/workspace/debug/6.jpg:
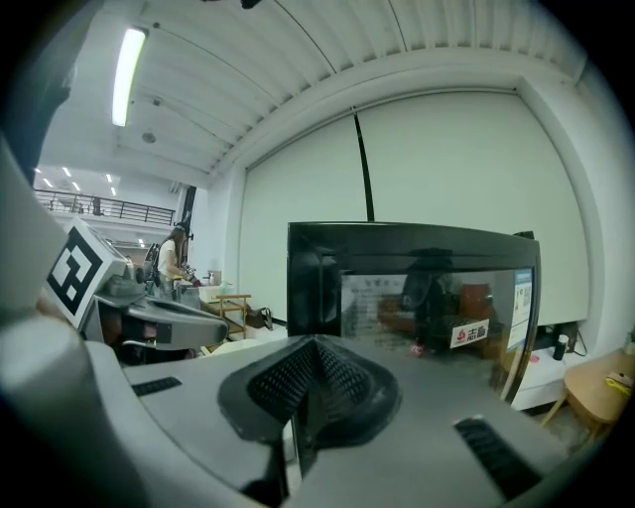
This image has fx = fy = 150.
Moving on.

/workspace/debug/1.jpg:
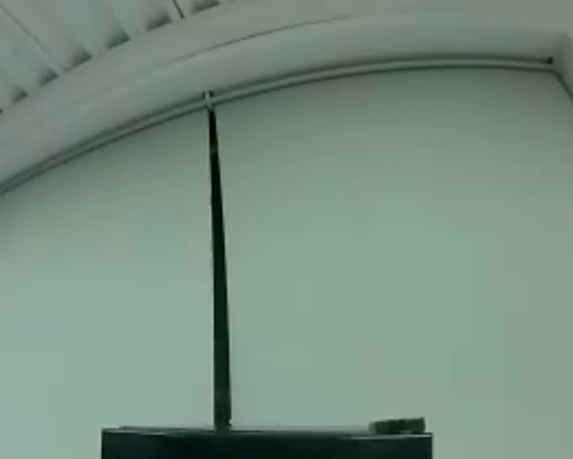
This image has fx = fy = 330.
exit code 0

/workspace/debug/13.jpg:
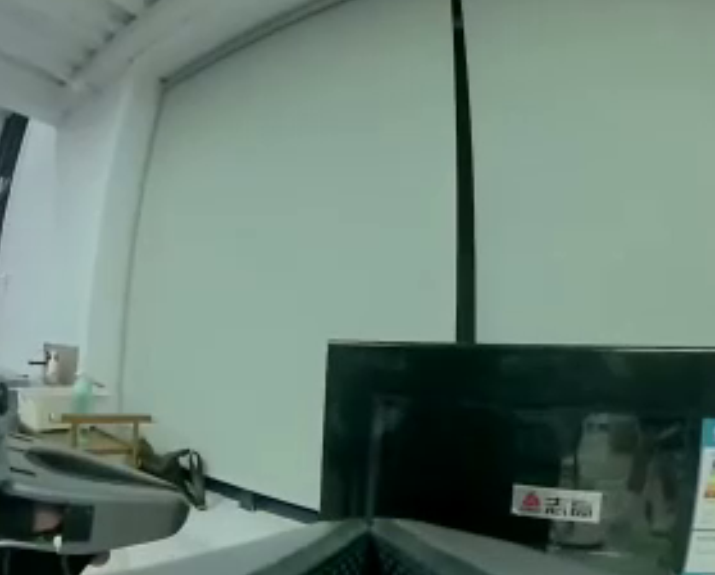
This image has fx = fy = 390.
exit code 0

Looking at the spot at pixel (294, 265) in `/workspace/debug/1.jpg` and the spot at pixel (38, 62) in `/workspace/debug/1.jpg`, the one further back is the spot at pixel (38, 62) in `/workspace/debug/1.jpg`.
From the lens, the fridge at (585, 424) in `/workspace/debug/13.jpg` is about 0.20 meters away.
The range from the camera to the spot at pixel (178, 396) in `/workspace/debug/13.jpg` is 1.56 meters.
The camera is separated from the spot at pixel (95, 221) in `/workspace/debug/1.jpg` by 1.45 meters.
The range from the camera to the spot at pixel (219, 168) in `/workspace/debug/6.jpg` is 1.86 meters.
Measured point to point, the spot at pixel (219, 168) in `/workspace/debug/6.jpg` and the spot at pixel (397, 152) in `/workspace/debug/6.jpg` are 2.38 meters apart.
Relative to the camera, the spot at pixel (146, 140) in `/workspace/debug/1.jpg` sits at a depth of 1.64 meters.
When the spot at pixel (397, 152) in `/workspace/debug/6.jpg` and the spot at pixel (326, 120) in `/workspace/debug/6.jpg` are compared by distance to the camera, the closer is the spot at pixel (397, 152) in `/workspace/debug/6.jpg`.
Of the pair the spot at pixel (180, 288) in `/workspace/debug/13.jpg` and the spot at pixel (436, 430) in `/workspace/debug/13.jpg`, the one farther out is the spot at pixel (180, 288) in `/workspace/debug/13.jpg`.
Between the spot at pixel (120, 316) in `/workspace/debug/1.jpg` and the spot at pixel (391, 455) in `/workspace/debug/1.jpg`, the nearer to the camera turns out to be the spot at pixel (391, 455) in `/workspace/debug/1.jpg`.
